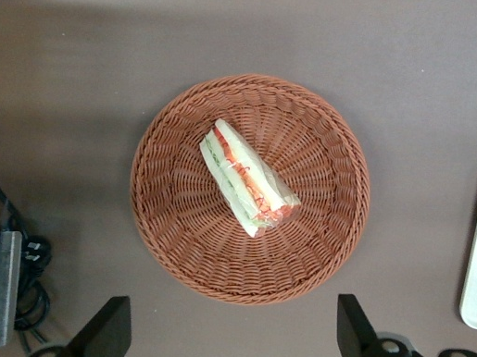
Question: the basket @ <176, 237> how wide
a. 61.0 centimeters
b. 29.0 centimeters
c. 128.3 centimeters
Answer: b.

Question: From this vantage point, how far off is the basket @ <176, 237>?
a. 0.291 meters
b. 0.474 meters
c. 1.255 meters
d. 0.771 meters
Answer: b.

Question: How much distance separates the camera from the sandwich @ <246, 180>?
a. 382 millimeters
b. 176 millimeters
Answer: a.

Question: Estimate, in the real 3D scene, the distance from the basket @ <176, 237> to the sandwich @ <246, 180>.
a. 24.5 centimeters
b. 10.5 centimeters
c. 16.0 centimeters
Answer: c.

